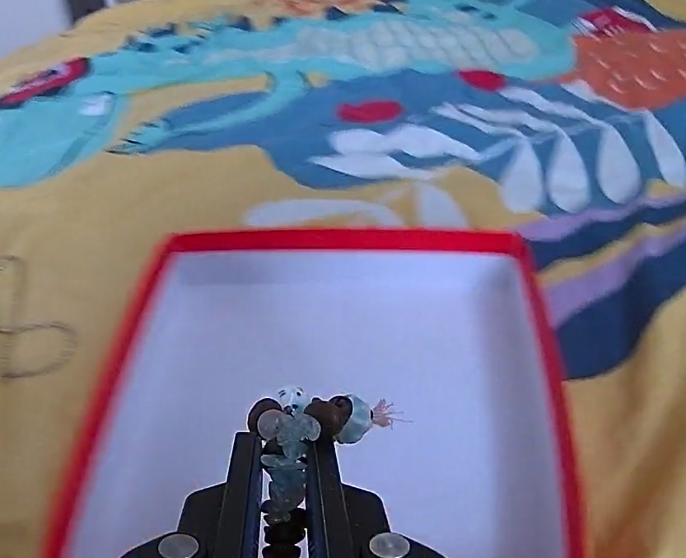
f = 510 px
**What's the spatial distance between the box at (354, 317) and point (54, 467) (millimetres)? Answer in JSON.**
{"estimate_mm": 181}

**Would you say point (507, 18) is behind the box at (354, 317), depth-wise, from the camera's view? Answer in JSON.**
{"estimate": true}

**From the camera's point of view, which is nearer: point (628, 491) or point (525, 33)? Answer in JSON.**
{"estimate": "point (628, 491)"}

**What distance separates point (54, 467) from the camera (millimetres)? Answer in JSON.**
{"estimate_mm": 216}

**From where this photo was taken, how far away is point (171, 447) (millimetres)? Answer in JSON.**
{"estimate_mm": 227}

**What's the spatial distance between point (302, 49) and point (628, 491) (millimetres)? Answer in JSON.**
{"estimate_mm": 606}

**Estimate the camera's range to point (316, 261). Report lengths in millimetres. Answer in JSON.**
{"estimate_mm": 288}

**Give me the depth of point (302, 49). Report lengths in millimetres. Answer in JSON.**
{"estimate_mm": 615}

